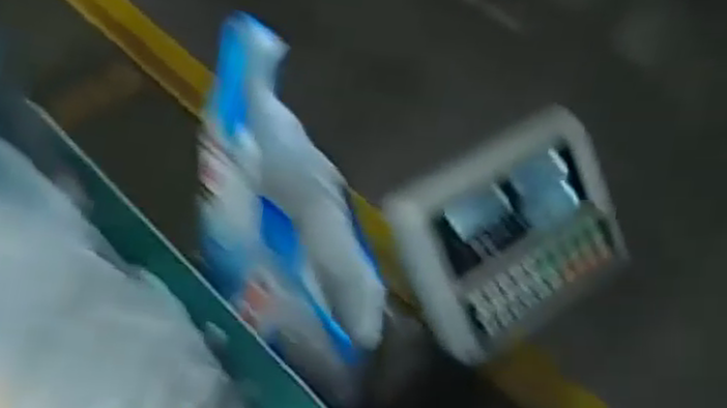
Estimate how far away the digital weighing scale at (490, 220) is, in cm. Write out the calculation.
Edges: (413, 292), (606, 185)
Real size ≈ 23.3 cm
Size in the image = √((606 − 413)² + (292 − 185)²) = 221 px
Focal length ≈ 770 px
Depth = focal length × real size / size in the image = 770 × 23.3 / 221 = 81.2 cm
